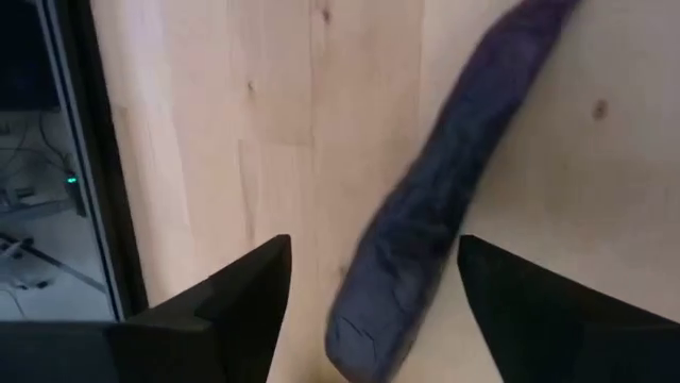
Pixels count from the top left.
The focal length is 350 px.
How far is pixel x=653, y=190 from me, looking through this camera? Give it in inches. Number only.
3.9

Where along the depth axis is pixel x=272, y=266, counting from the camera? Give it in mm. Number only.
86

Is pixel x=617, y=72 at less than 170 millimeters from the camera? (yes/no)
Yes.

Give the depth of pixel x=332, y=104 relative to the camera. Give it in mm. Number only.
145

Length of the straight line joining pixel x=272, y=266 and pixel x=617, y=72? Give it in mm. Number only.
110

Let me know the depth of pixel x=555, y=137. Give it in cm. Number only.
10.8

